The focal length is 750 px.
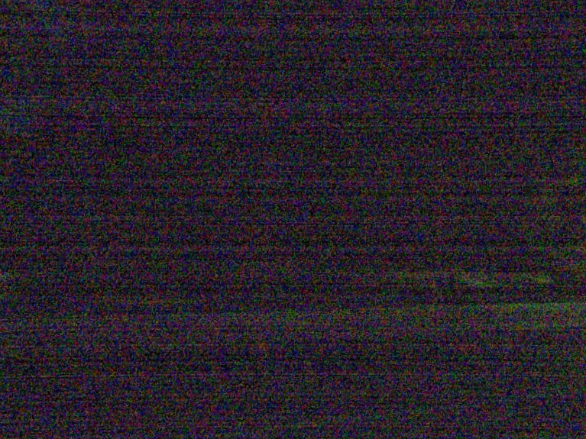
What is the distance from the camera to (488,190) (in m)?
37.1

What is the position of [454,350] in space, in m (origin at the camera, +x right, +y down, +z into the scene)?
(1.68, 1.32, 7.75)

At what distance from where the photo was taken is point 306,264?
34276mm

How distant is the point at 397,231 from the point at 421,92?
252 inches

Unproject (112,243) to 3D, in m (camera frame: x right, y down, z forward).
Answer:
(-7.97, 1.03, 33.76)

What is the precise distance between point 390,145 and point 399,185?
5.96ft

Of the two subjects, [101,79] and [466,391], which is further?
[101,79]

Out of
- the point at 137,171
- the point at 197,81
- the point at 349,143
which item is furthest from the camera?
the point at 137,171

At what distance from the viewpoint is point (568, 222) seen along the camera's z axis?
121 ft

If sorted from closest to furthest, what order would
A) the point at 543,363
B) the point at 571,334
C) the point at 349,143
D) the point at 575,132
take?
the point at 543,363 → the point at 571,334 → the point at 575,132 → the point at 349,143

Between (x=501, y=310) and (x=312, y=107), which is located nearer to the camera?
(x=501, y=310)

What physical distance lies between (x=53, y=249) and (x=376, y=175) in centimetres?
1481

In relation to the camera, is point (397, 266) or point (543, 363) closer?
point (543, 363)

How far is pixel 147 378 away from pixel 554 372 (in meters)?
4.44

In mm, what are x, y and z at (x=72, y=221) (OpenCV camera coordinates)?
(-9893, 107, 34369)

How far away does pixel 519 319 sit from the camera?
8.61 m

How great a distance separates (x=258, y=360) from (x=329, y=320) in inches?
31.2

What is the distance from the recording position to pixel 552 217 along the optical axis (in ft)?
119

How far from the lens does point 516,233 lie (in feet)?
122

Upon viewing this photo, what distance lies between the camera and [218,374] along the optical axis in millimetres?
6887

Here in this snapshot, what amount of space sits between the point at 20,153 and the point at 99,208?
2297cm

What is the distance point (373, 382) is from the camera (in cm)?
730

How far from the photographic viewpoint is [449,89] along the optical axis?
3071 centimetres
